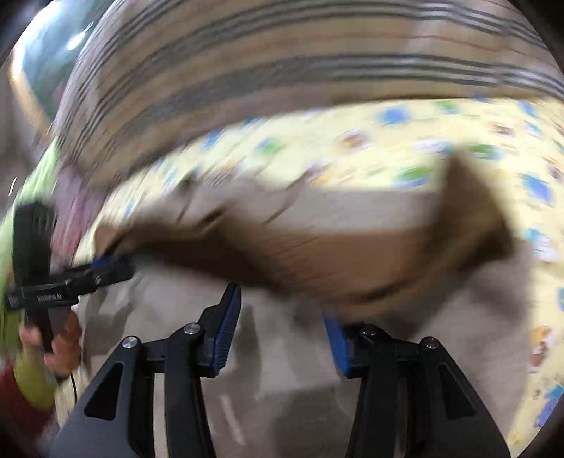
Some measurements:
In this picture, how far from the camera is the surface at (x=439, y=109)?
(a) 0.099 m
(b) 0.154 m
b
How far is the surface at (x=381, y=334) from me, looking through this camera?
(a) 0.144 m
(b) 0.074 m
b
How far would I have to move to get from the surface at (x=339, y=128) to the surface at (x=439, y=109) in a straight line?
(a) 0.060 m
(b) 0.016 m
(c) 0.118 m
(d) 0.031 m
c
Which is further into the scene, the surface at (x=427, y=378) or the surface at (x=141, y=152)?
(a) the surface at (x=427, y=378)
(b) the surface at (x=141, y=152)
b
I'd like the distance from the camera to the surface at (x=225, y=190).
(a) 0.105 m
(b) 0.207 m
b
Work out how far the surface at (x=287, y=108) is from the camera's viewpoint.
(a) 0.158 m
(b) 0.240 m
b
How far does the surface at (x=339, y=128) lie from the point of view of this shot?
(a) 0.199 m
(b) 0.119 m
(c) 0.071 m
a
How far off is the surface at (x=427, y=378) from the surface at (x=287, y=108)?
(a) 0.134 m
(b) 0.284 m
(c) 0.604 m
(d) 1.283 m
b
